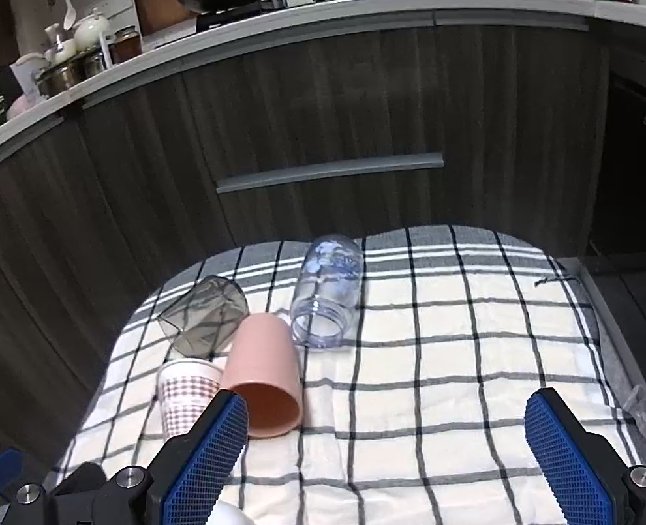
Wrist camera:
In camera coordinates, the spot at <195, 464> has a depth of 8.1 centimetres.
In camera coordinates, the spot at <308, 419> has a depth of 34.8 centimetres.
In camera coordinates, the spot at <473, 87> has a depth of 79.7 centimetres.
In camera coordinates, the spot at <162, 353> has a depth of 46.3 centimetres.
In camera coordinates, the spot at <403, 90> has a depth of 83.2 centimetres.
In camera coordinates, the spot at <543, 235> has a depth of 98.1 centimetres.
